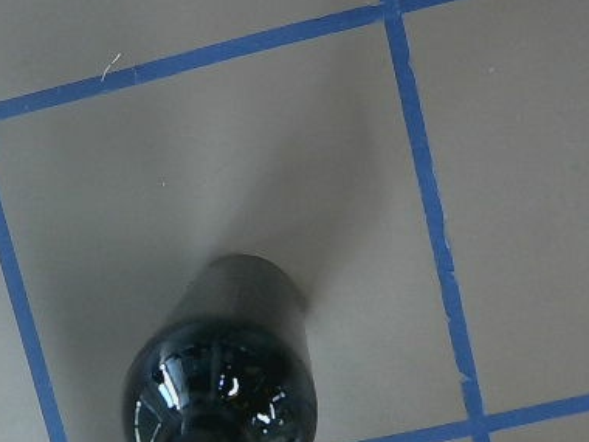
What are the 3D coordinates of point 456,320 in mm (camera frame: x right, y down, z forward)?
(90, 55, 410)

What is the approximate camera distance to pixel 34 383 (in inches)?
16.29

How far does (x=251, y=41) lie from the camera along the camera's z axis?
1.270ft

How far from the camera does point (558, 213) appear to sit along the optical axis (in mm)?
403

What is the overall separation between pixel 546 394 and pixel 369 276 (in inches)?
4.73

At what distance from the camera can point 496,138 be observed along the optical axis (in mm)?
396

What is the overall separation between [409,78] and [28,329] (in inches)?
10.20

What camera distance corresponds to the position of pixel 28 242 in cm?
40.2

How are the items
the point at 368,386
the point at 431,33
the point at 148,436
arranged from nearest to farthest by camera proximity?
the point at 148,436
the point at 431,33
the point at 368,386

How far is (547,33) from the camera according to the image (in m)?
0.389

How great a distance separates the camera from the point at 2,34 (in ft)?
1.262

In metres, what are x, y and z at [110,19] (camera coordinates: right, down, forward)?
(-0.101, -0.111, 0.384)

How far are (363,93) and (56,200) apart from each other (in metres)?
0.182

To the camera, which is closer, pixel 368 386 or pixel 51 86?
pixel 51 86

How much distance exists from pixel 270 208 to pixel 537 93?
156 mm

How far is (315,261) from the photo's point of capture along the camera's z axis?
40.5 centimetres

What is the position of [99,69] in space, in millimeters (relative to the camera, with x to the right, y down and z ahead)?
(-108, -84, 388)

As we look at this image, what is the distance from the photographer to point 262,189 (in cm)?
39.9

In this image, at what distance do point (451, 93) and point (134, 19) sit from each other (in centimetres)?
17.7

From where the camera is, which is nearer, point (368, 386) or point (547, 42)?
point (547, 42)

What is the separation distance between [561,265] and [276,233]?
15.8cm

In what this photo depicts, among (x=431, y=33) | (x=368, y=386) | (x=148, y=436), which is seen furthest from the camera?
(x=368, y=386)

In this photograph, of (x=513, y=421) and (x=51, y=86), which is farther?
(x=513, y=421)
